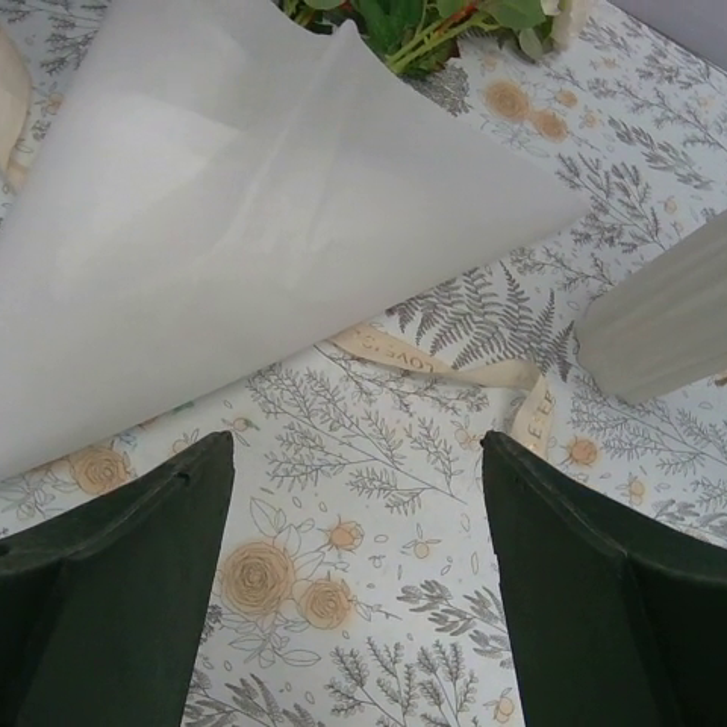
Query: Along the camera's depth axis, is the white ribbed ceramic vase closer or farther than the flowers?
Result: Closer
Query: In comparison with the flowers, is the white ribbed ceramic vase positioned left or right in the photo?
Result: Right
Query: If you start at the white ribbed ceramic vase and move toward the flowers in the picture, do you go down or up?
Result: Up
